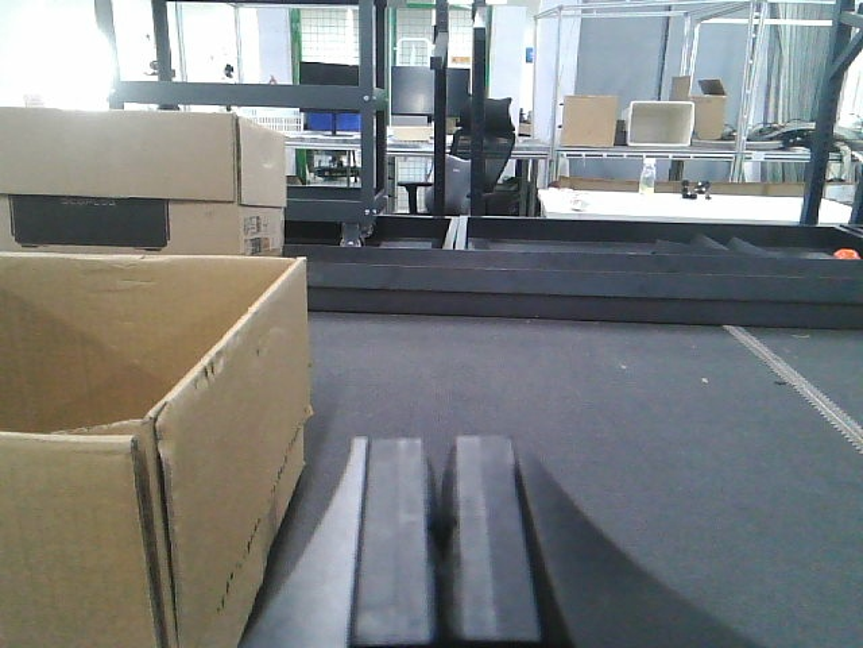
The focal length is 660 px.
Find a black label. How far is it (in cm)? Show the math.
Pixel: (43, 219)
Edge pixels: (10, 219), (167, 224)
Apparent size = sqrt((167 - 10)**2 + (224 - 219)**2) = 157 px
Actual size ~ 23.8 cm
Distance from the camera = focal length * actual size / apparent size = 660 * 23.8 / 157 = 100.1 cm
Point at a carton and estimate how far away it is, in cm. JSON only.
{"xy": [154, 388], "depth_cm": 61.9}
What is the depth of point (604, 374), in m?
0.821
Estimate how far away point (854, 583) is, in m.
0.477
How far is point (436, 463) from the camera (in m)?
0.641
